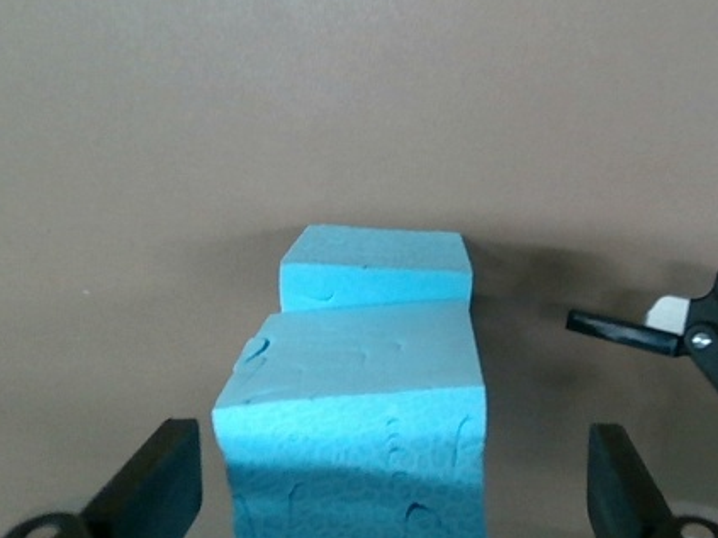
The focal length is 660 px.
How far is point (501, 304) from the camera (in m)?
0.262
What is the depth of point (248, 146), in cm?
24.8
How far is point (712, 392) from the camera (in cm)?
27.2
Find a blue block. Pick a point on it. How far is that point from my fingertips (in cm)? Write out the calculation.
Where the fingertips would meet: pixel (396, 437), depth ≈ 16.4 cm
Blue block: pixel (352, 409), depth ≈ 13.1 cm
Forward = object depth − fingertip depth = 13.1 − 16.4 = -3.3 cm
Right of the fingertips ≈ -0.7 cm
Down from the fingertips ≈ -1.8 cm
Total distance = √(forward² + right² + down²) = √((-3.3)² + (-0.7)² + (-1.8)²) = 3.8 cm
